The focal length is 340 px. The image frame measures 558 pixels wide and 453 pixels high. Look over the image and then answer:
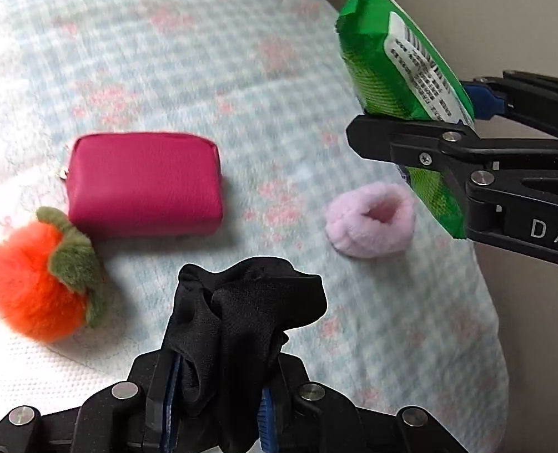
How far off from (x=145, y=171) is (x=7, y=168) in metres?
0.119

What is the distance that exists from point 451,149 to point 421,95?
0.027 m

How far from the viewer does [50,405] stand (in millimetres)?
172

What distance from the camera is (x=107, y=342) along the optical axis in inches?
7.93

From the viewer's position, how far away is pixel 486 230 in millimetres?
89

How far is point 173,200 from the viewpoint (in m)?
0.201

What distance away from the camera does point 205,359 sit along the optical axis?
76 mm

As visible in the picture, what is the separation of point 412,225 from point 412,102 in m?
0.172

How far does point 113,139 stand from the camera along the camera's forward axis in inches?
7.85

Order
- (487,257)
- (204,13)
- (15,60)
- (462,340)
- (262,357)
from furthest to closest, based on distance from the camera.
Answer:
(487,257), (462,340), (204,13), (15,60), (262,357)

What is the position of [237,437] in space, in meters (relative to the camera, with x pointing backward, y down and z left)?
(-0.087, 0.063, 0.010)

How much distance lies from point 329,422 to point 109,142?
203 millimetres

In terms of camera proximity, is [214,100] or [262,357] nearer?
[262,357]

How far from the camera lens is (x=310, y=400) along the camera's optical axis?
0.075 metres

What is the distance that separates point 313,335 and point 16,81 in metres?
0.328

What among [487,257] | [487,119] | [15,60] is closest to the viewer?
[487,119]

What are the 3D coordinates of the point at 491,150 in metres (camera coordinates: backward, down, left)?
(-0.093, -0.025, -0.070)

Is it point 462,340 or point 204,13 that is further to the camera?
point 462,340

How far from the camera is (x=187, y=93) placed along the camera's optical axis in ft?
0.866

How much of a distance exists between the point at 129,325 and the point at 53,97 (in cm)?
19.2

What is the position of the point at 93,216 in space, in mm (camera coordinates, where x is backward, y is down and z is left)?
(-181, -7, 109)

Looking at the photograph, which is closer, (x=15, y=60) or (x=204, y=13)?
(x=15, y=60)

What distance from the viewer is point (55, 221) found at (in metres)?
0.171
